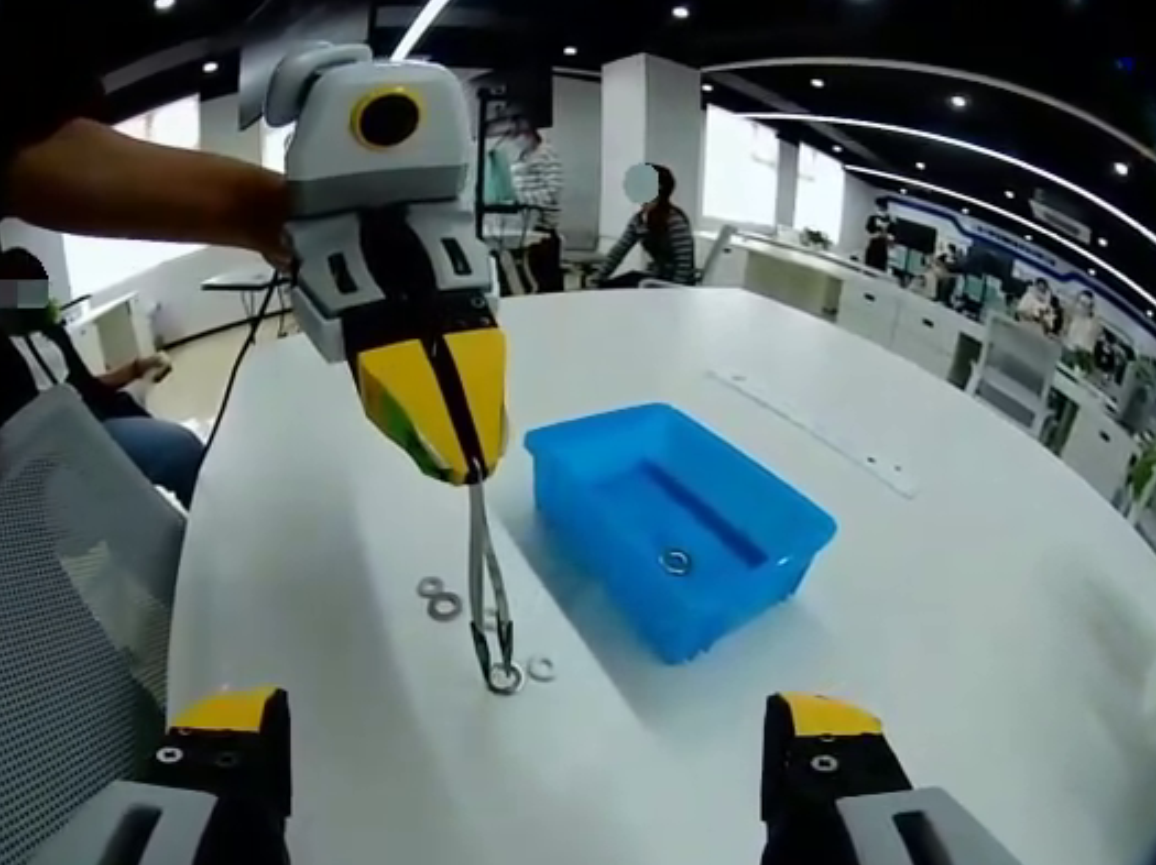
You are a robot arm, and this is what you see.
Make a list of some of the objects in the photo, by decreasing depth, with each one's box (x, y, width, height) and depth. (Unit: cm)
white strip: [709, 370, 209, 130], 50.6 cm
blue plastic bin: [526, 405, 311, 260], 29.2 cm
metal ring: [427, 592, 35, 31], 24.6 cm

